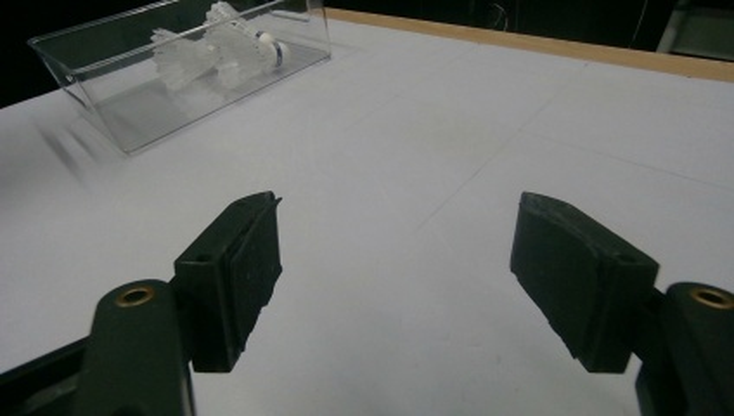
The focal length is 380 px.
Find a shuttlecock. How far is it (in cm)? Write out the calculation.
Position in the image: (184, 58)
Edges: (174, 88), (187, 40)
Apparent span = √((187 − 174)² + (88 − 40)²) = 50 px
Real span ≈ 5.3 cm
Depth = focal length × real span ÷ apparent span = 380 × 5.3 ÷ 50 = 40.3 cm
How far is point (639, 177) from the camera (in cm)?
29.0
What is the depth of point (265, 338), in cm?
21.9
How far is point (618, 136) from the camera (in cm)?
33.2
